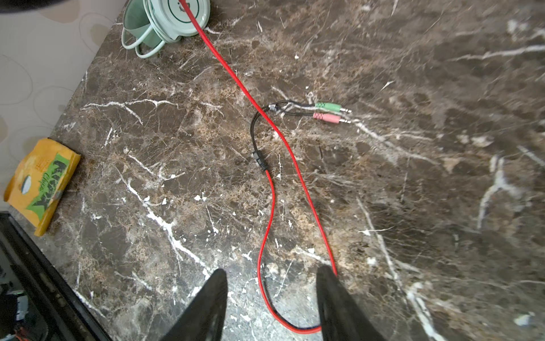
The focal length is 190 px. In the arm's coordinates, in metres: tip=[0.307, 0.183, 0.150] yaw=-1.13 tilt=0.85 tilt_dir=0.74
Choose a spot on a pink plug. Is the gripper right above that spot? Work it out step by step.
Pink plug: pixel (333, 118)
Going straight down, the gripper lands at: (308, 254)
Error right in the picture ≈ 0.044 m
Error up in the picture ≈ 0.155 m
Picture right, in the arm's axes = (cos(yaw), sin(yaw)) = (cos(-1.13), sin(-1.13)) = (0.427, -0.904)
Picture up, in the arm's axes = (-sin(yaw), cos(yaw)) = (0.904, 0.427)
Move = error right × picture right + error up × picture up = 0.044 × (0.427, -0.904) + 0.155 × (0.904, 0.427) = (0.159, 0.026) m
Target = tip + move = (0.307, 0.183) + (0.159, 0.026) = (0.466, 0.209) m
Distance to move = √(0.159² + 0.026²) = 0.161 m
Lined up (within 0.02 m)? 0.161 ≥ 0.02, so no
